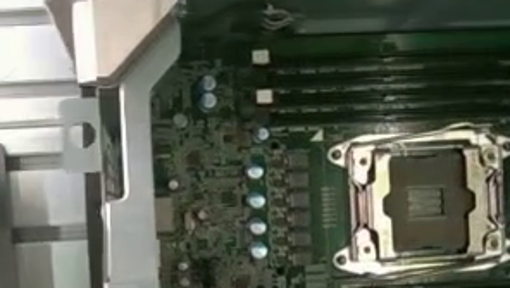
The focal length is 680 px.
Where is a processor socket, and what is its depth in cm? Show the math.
Position in the image: (424, 190)
Edge pixels: (351, 204), (502, 196)
Span in pixels = √((502 − 351)² + (204 − 196)²) = 151 px
Real span ≈ 8.2 cm
Distance from the camera = focal length × real span / span in pixels = 680 × 8.2 / 151 = 36.9 cm
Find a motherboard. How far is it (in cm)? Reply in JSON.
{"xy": [390, 207], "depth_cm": 36.0}
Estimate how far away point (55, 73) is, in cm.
37.5
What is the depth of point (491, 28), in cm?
35.7
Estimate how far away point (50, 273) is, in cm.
37.8
